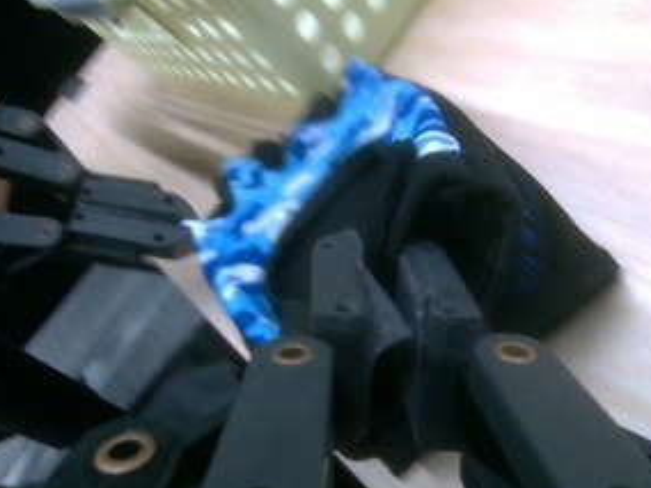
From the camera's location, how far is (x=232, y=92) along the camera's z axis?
0.812ft

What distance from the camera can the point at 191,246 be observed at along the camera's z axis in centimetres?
16.9

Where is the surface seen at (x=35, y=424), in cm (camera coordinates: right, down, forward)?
(-26.4, 16.5, 45.4)

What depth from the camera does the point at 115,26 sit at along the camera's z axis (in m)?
0.254

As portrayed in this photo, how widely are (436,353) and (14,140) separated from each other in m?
0.167

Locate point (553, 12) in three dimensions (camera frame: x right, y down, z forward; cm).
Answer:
(7.6, -7.7, 16.4)

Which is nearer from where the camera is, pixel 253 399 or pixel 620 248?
pixel 253 399

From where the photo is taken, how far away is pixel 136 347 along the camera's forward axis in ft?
4.135

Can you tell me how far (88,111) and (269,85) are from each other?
0.242 metres

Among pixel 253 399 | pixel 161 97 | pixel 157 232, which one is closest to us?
pixel 253 399

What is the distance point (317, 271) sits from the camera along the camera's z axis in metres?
0.088

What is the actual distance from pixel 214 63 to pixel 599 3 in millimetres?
150

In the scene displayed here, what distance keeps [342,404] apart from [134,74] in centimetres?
35.2

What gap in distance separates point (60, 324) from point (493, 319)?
65.86 inches

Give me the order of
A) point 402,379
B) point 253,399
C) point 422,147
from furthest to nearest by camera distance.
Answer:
point 422,147 > point 402,379 > point 253,399

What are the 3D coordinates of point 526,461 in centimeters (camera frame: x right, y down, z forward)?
(2.1, 2.3, 5.2)

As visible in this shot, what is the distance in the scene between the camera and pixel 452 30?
7.39 inches

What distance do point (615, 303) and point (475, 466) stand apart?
0.066m

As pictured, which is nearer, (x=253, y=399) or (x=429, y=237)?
(x=253, y=399)

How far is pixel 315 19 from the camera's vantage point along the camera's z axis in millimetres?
171

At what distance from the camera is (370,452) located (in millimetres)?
87

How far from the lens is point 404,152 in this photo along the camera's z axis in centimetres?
10.8

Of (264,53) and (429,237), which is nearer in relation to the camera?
(429,237)
